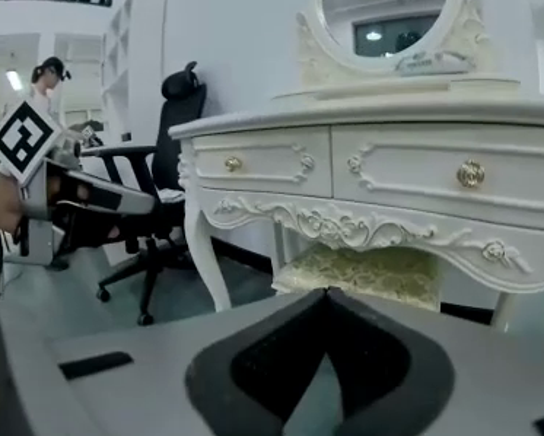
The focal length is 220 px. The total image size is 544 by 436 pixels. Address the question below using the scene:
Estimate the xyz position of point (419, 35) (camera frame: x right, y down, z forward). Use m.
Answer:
(0.399, -0.525, 0.406)

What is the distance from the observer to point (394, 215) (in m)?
0.284

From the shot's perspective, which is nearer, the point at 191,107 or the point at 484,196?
the point at 484,196

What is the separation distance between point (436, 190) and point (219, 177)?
16.38 inches

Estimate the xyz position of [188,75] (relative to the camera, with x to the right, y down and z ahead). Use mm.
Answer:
(-462, -701, 1002)

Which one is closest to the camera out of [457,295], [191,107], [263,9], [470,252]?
[470,252]

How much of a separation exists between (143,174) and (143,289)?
21.33 inches

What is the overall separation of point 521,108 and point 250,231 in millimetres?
1188

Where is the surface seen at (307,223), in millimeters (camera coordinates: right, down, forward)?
(62, 11, 398)

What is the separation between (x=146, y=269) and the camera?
1.168m

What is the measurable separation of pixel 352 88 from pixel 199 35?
1035 millimetres

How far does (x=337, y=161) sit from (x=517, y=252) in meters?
0.286

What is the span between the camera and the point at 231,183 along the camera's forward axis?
1.563ft

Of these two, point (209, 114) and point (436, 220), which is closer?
point (436, 220)

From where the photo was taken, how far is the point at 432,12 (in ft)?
1.161

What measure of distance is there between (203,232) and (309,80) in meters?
0.605

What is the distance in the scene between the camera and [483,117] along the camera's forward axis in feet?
0.498

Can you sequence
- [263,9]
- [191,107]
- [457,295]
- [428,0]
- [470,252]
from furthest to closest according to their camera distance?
[191,107] → [263,9] → [457,295] → [428,0] → [470,252]

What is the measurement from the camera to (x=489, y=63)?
30.1cm

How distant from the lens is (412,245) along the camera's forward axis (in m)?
0.280

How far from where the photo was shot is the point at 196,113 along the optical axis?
974 millimetres

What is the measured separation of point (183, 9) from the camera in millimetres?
1036

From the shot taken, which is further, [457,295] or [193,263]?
[193,263]
